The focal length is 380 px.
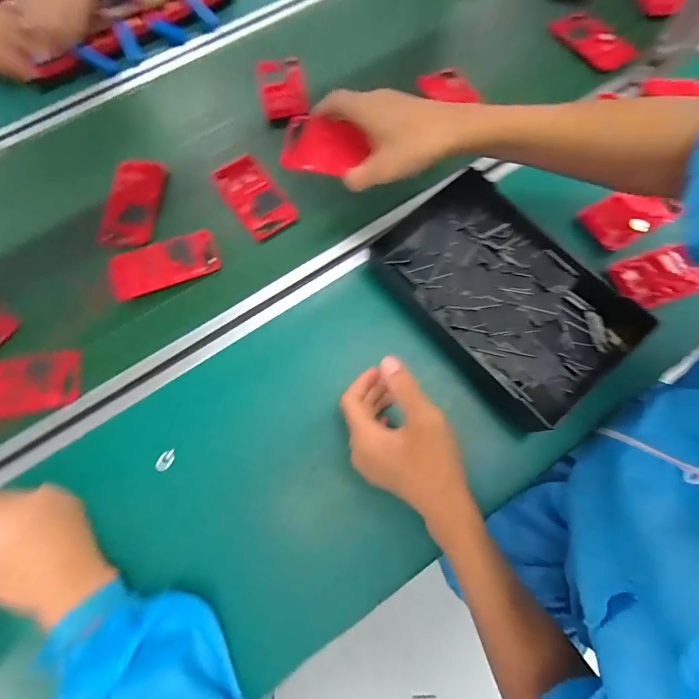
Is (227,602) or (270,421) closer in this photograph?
(227,602)

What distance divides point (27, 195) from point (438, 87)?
0.643 metres

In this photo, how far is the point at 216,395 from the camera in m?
0.426

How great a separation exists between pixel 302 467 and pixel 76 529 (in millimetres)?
213

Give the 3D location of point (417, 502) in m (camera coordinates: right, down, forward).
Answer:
(0.057, 0.130, 0.324)

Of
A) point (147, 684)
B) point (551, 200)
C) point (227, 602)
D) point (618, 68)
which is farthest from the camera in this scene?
point (618, 68)

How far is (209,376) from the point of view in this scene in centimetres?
42.5

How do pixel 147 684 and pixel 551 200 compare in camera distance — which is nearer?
pixel 147 684

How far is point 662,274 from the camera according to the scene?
441mm

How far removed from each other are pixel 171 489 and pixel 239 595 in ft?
0.398

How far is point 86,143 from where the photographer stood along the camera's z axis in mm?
571

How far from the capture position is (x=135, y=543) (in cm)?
35.8

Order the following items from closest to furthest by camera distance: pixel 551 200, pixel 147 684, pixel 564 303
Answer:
pixel 147 684 < pixel 564 303 < pixel 551 200

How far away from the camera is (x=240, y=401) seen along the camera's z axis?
43.1 centimetres

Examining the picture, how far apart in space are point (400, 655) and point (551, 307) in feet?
5.087

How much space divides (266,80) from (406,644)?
5.857ft

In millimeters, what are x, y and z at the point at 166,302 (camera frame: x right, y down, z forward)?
(-219, -56, 456)

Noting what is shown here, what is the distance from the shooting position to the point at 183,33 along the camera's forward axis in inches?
24.07

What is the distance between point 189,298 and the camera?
458mm

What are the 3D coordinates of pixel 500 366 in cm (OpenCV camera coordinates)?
(14.9, 1.6, 37.7)

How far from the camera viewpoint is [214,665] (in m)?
0.322

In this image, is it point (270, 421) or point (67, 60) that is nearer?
point (270, 421)

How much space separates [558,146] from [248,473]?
1.475 feet
